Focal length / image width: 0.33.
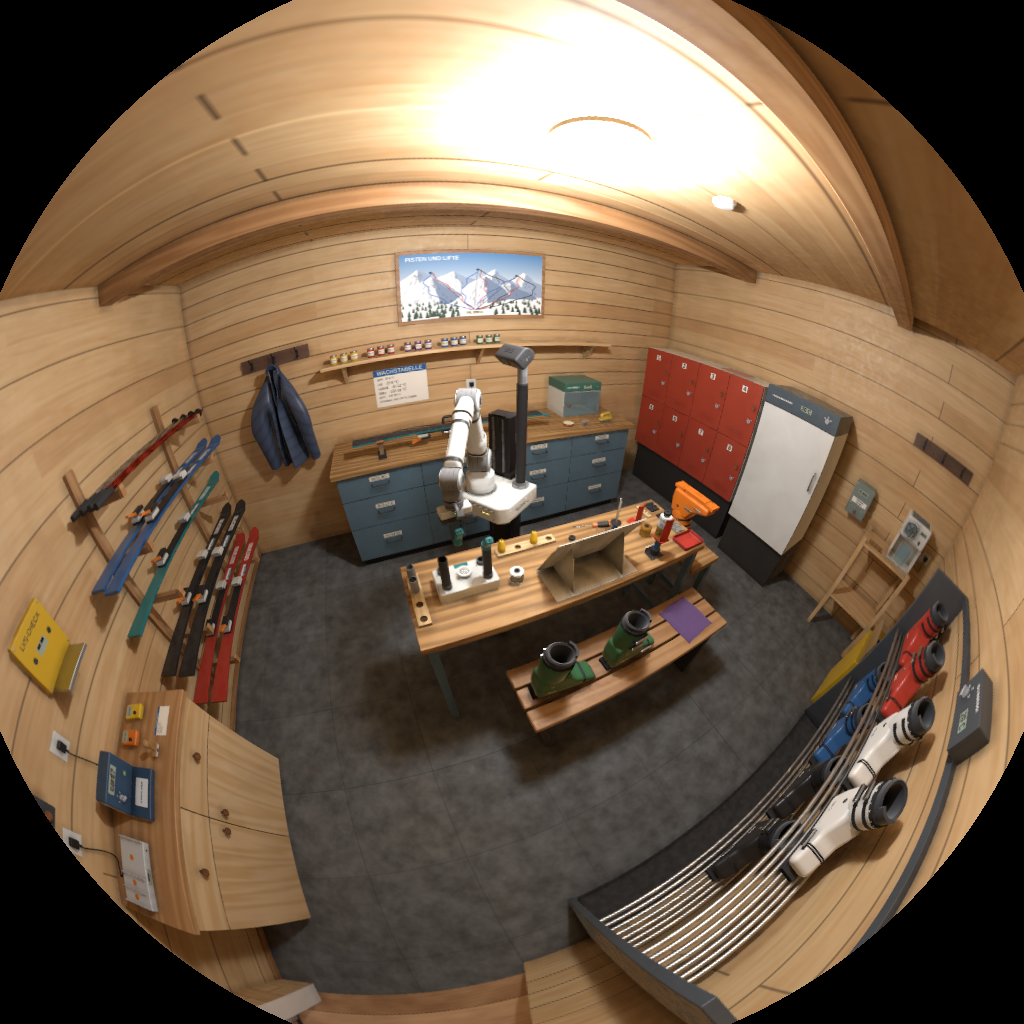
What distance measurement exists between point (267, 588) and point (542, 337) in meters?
3.174

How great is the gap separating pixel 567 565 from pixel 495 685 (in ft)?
3.139

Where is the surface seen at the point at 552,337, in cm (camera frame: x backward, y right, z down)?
(-264.5, 35.3, -152.2)

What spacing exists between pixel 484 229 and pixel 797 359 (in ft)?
8.843

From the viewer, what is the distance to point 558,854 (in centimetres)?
95.5

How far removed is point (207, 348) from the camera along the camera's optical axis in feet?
5.008

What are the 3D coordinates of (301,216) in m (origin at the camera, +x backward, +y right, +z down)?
(-0.829, -0.902, -1.266)

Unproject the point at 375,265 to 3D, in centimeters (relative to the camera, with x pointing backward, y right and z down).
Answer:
(-179.5, -96.9, -175.0)

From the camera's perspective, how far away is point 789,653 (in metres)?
1.721

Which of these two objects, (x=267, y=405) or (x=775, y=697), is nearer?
(x=775, y=697)

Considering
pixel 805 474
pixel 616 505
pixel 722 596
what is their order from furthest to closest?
pixel 616 505 → pixel 722 596 → pixel 805 474

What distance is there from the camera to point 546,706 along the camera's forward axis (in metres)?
1.240

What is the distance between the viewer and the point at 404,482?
2240 mm

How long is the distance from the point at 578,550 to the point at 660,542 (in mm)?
404

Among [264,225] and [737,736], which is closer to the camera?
[264,225]

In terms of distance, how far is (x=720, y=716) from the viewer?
1.467 m

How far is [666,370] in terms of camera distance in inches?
111.13

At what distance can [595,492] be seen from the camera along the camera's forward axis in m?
2.990

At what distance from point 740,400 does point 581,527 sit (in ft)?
6.054

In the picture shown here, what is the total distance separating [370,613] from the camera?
215.2 cm

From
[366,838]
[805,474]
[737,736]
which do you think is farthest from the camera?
[805,474]

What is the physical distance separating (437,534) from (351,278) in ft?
6.804

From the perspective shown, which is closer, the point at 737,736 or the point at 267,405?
the point at 737,736
